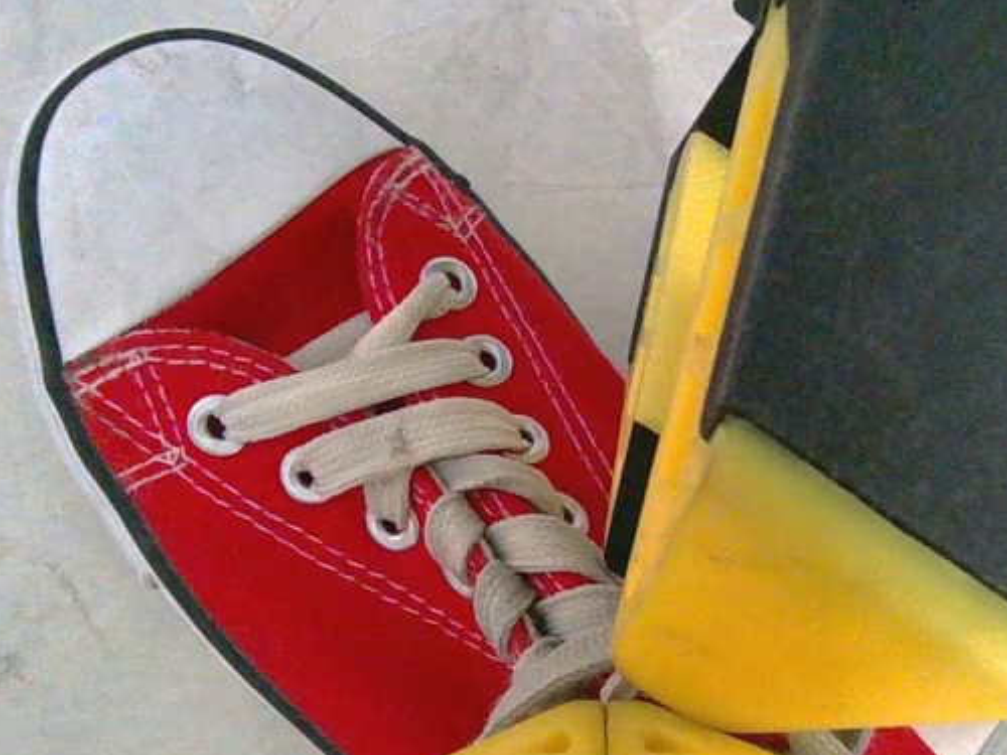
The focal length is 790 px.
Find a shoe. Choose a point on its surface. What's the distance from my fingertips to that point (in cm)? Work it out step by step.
Where the fingertips would meet: pixel (607, 748), depth ≈ 9.3 cm
Shoe: pixel (333, 407), depth ≈ 12.4 cm
Ahead = object depth − fingertip depth = 12.4 − 9.3 = 3.1 cm
Right of the fingertips ≈ -4.3 cm
Down from the fingertips ≈ -4.2 cm
Straight-line distance = √(ahead² + right² + down²) = √(3.1² + (-4.3)² + (-4.2)²) = 6.8 cm
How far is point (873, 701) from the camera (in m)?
0.064
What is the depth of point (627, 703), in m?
0.088
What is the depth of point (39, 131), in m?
0.128
